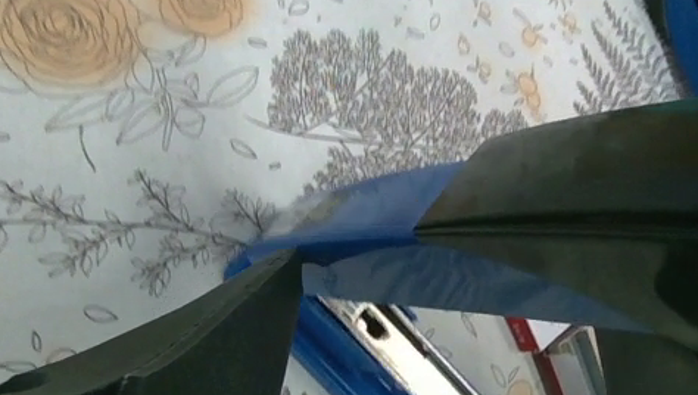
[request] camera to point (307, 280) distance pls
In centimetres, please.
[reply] 17.3 centimetres.
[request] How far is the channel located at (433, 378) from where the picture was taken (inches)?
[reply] 7.9 inches.
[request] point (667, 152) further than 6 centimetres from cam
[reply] Yep.
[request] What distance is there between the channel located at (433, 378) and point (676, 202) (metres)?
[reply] 0.141 metres.
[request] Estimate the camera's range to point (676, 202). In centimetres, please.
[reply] 7.2 centimetres.
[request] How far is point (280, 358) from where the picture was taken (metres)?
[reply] 0.137 metres.
